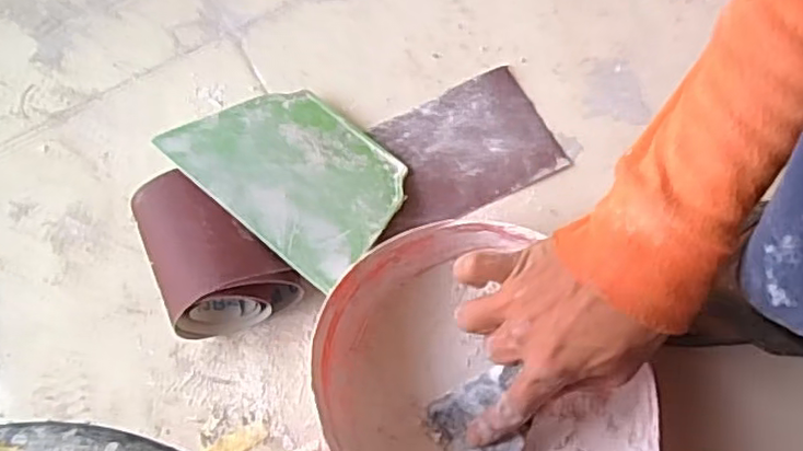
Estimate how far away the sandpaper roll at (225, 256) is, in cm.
48.6
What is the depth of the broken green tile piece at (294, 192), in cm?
50.7
